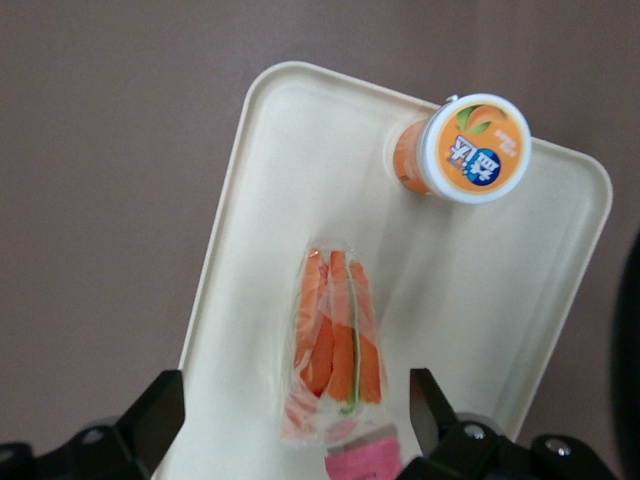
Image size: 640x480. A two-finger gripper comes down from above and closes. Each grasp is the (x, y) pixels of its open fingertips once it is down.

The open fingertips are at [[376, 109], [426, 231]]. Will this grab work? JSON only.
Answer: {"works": false, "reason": "slips"}

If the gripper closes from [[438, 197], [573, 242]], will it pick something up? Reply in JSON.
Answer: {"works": false, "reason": "finger_hits_object"}

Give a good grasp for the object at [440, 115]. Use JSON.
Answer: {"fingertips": [[448, 85], [461, 219]]}

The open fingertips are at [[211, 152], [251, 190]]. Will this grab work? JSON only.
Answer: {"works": true}

